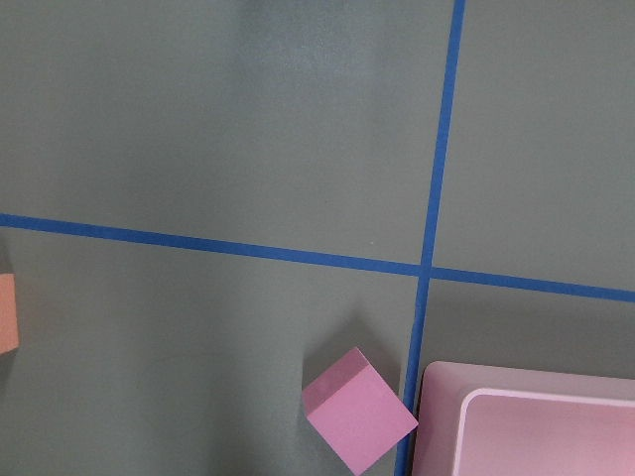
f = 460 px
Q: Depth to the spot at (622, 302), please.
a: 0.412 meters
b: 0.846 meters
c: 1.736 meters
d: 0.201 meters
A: a: 0.412 meters
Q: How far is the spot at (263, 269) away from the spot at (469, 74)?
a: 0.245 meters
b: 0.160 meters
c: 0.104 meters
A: a: 0.245 meters
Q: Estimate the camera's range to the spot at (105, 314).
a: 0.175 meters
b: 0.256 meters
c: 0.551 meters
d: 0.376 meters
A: d: 0.376 meters
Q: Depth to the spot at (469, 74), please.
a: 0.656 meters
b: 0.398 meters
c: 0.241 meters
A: b: 0.398 meters
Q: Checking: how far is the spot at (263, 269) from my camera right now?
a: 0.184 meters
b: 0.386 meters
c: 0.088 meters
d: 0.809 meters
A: b: 0.386 meters
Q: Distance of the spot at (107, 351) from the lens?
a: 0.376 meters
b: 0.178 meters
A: a: 0.376 meters
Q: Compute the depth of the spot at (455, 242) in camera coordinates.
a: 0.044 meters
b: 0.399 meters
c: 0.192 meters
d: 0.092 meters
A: b: 0.399 meters
